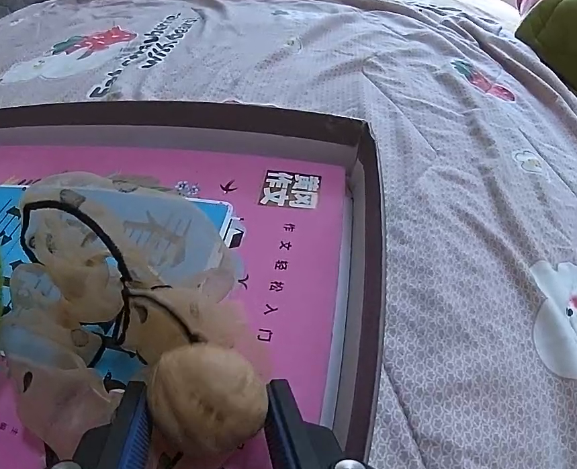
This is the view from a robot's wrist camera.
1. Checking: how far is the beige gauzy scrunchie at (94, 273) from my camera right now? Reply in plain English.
The beige gauzy scrunchie at (94, 273) is at a depth of 12.1 centimeters.
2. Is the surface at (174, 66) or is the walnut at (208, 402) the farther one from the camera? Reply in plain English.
Of the surface at (174, 66) and the walnut at (208, 402), the camera is farther from the surface at (174, 66).
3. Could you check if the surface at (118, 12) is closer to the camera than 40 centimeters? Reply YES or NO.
NO
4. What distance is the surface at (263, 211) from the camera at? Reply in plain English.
The surface at (263, 211) sits 20.9 centimeters from the camera.
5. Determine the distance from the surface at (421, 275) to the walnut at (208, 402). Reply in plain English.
The surface at (421, 275) and the walnut at (208, 402) sit about 12.8 centimeters from each other.
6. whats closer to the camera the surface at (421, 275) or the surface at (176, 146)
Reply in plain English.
Of the surface at (176, 146) and the surface at (421, 275), the one nearer the lens is the surface at (421, 275).
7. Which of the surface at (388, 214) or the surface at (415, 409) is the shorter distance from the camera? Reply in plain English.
Depth-wise, of the surface at (388, 214) and the surface at (415, 409), the nearer is the surface at (415, 409).
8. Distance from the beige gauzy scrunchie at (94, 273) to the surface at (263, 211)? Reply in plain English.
As the crow flies, the surface at (263, 211) to the beige gauzy scrunchie at (94, 273) is 10.4 centimeters.
